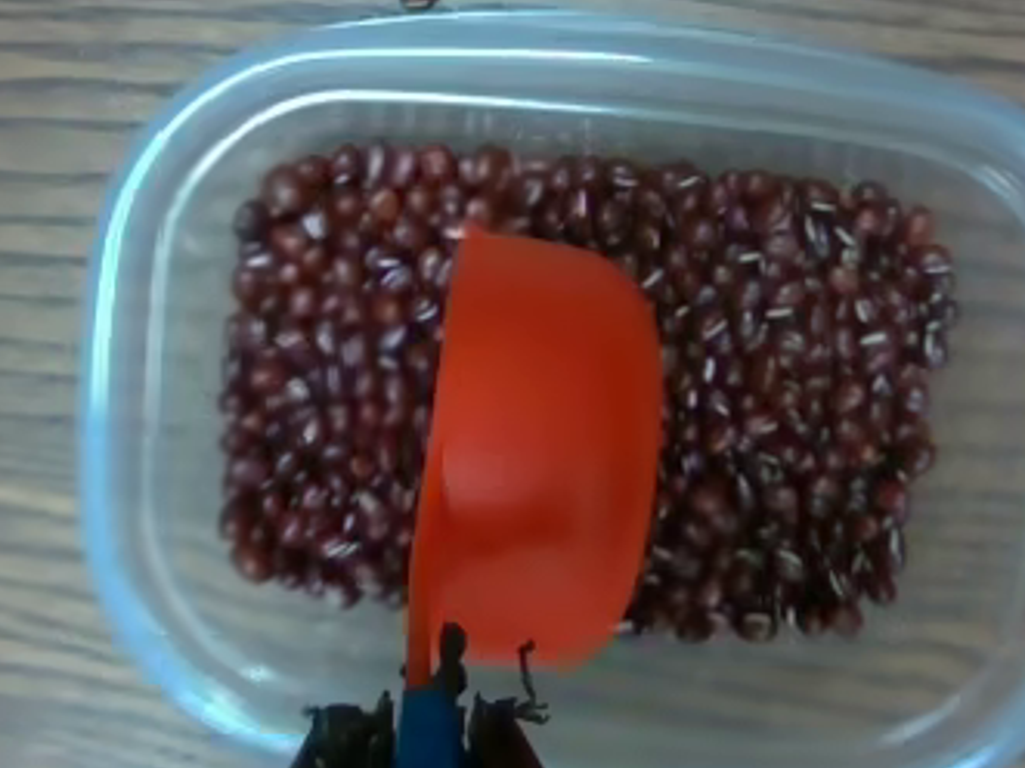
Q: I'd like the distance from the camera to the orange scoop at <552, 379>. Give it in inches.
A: 4.8 in
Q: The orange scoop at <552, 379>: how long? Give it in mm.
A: 54 mm
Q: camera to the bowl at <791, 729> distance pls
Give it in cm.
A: 23.2 cm
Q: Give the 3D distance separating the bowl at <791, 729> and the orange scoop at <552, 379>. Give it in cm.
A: 15.1 cm
